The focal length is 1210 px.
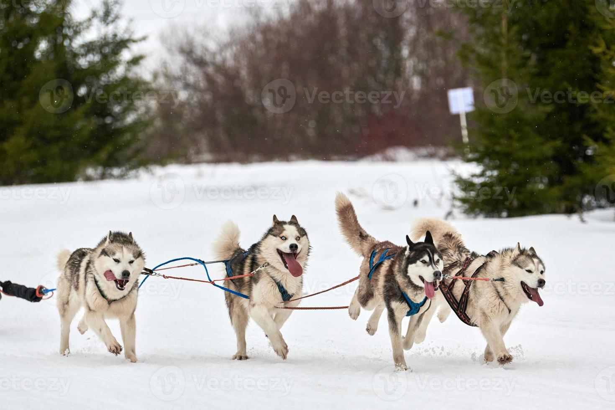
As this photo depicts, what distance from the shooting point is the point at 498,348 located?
8.72m

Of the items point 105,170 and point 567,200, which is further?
point 105,170

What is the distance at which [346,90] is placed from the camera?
51.3m

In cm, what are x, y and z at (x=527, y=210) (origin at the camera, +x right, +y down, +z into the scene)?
(399, 10, 2187)

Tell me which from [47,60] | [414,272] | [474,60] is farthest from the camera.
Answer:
[47,60]

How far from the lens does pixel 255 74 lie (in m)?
52.8

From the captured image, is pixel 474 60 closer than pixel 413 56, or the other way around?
pixel 474 60

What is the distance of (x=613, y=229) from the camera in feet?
60.9

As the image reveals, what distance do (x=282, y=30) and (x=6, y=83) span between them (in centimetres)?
2378

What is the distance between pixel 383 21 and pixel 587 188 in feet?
97.6

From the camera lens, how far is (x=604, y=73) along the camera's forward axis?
1978 cm

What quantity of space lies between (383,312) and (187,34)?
43.0 metres

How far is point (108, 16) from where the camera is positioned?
35.5m

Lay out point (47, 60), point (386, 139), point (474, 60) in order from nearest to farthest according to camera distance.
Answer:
point (474, 60)
point (47, 60)
point (386, 139)

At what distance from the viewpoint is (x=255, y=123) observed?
53.2 metres

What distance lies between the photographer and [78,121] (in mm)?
33594

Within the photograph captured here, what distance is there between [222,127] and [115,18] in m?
18.7

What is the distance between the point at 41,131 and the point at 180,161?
57.1 ft

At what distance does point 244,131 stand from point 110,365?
44.4m

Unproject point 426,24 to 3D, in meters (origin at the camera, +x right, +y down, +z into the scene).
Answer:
(5.02, -7.62, 50.91)

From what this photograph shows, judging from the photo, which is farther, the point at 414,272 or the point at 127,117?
the point at 127,117

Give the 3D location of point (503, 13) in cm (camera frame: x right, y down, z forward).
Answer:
(332, -324, 2044)

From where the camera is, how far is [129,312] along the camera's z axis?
9.84m
